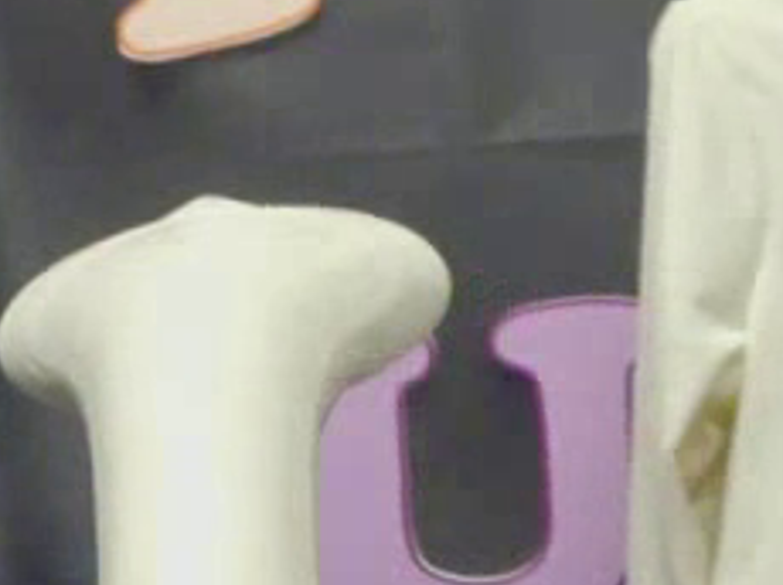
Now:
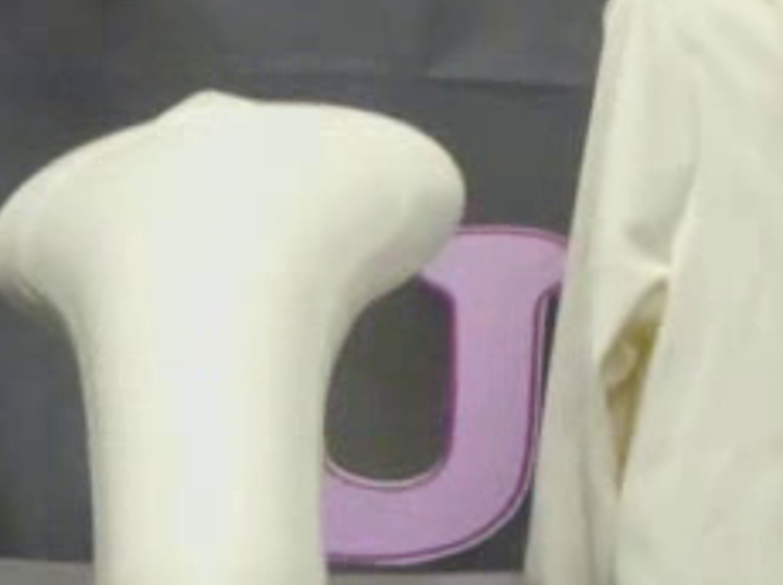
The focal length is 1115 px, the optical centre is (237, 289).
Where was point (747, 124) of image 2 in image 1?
out of view
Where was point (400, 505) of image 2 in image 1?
out of view
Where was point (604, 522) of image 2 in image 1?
out of view
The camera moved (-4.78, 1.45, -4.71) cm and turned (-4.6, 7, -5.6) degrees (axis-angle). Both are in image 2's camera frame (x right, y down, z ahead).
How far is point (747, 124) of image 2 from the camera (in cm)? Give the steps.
Same point in image 1: out of view, so can't triangulate
Estimated depth: about 52.0 cm
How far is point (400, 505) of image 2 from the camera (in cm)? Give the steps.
Same point in image 1: out of view, so can't triangulate
Estimated depth: about 87.2 cm
